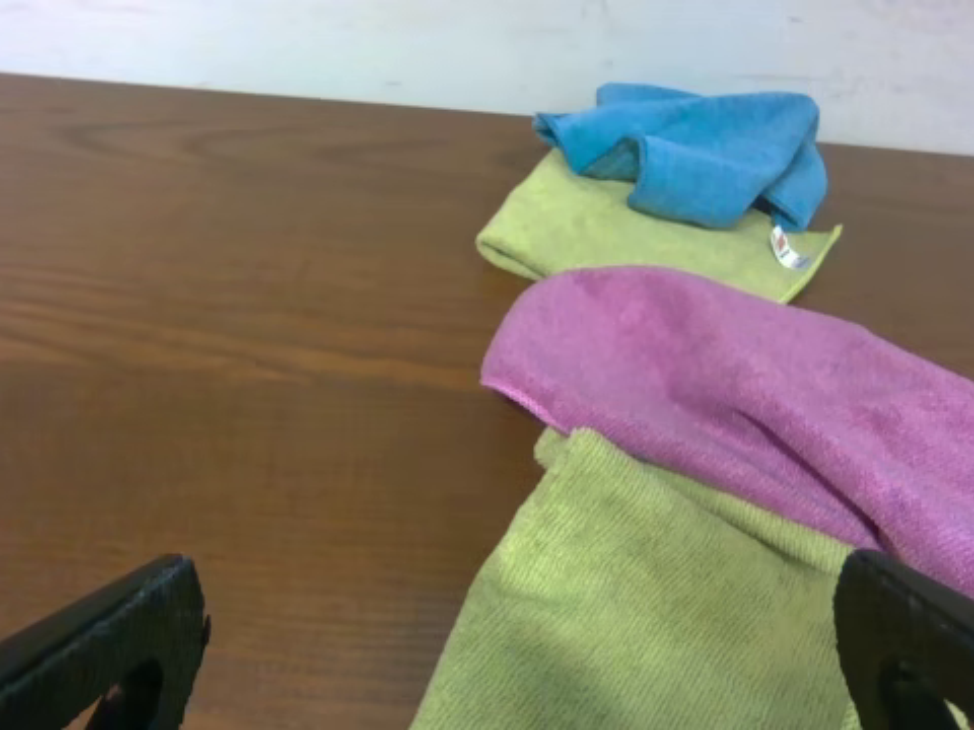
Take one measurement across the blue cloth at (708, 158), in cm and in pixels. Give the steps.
Real size ≈ 19.3 cm
Opposite edges: (561, 149), (822, 165)
Size in the image = √((822 − 561)² + (165 − 149)²) = 261 px
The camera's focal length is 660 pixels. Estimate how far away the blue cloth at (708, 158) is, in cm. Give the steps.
Depth = focal length × real size ÷ size in the image = 660 × 19.3 ÷ 261 = 48.8 cm
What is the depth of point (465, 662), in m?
0.215
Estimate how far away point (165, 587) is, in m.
0.085
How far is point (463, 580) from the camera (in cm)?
25.3
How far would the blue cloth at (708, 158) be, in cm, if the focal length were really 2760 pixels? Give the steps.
Depth = focal length × real size ÷ size in the image = 2760 × 19.3 ÷ 261 = 204.1 cm
